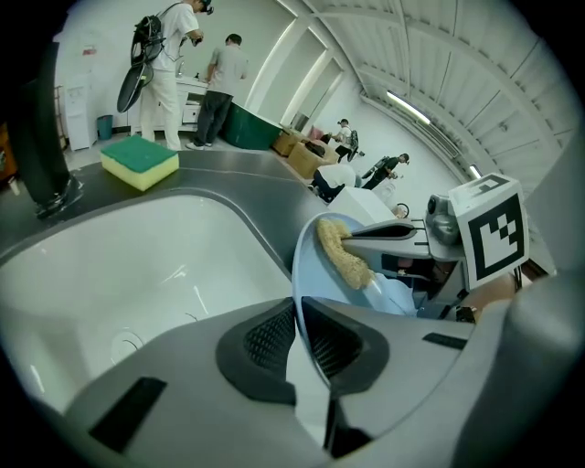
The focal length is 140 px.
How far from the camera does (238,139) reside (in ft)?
5.945

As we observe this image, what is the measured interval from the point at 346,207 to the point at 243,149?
1.858 m

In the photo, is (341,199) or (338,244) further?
(341,199)

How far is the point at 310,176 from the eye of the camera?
2466mm

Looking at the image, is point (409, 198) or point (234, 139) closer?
point (234, 139)

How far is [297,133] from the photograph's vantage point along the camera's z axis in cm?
240.8

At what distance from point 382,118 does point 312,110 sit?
87.22 inches

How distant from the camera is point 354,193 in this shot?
1398mm

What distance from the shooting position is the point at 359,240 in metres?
0.146

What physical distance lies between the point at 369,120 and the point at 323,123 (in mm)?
1563

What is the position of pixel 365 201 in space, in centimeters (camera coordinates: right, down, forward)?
(79.3, -33.3, 142.4)

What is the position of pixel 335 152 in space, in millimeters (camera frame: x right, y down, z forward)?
(824, -1601, 2502)

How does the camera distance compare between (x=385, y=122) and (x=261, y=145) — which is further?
(x=385, y=122)

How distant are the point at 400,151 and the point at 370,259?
4.813 metres

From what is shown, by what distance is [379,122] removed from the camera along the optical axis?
3.090 metres

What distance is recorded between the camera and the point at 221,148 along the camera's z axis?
165.4 centimetres

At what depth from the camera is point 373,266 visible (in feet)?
0.455
